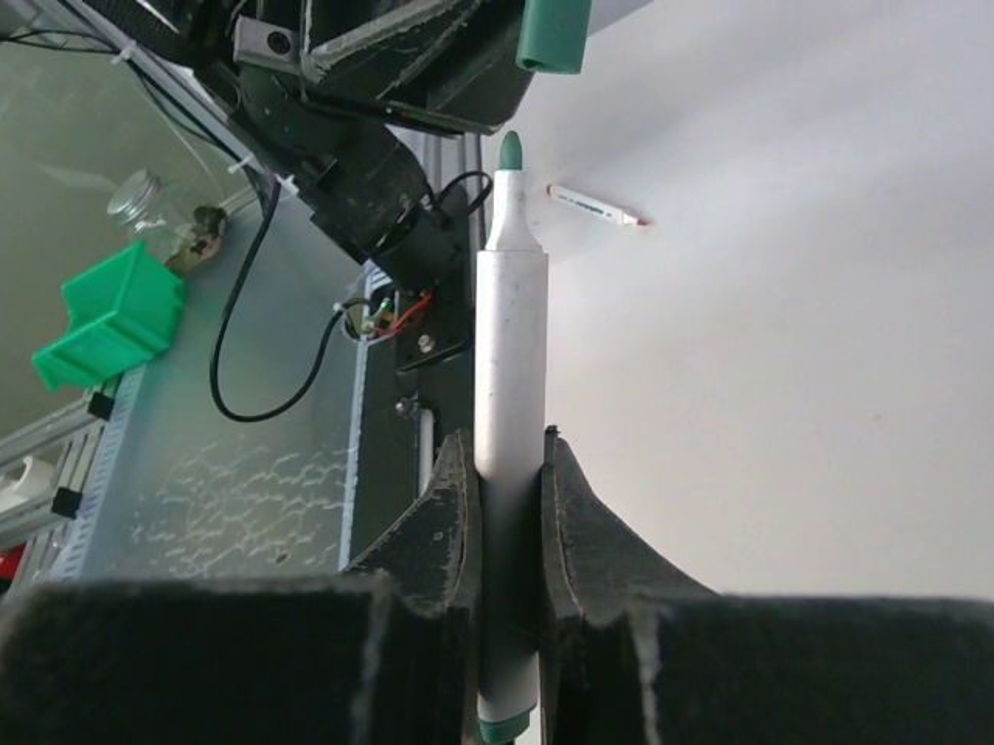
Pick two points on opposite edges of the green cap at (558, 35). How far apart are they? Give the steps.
Real size ≈ 1.2 cm
Edge pixels: (520, 29), (584, 40)
Size in pixels = √((584 - 520)² + (40 - 29)²) = 65 px
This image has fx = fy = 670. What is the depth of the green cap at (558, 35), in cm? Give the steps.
Depth = focal length × real size / size in pixels = 670 × 1.2 / 65 = 12.4 cm
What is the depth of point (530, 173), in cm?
60.9
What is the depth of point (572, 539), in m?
0.09
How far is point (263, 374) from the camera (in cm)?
65.4
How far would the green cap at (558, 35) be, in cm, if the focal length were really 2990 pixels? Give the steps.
Depth = focal length × real size / size in pixels = 2990 × 1.2 / 65 = 55.2 cm
